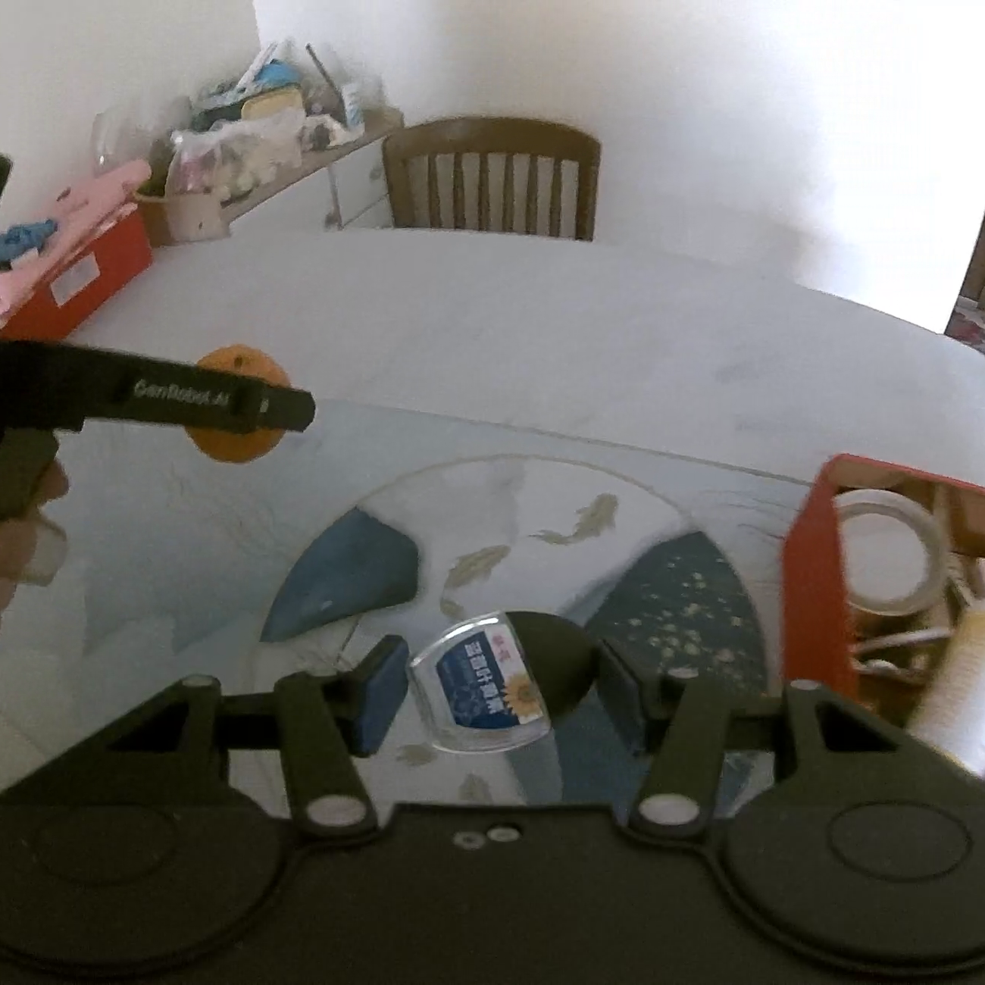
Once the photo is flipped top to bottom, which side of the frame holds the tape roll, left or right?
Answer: Right.
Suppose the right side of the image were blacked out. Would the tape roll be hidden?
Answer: Yes.
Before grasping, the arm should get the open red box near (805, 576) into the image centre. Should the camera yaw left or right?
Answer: Right.
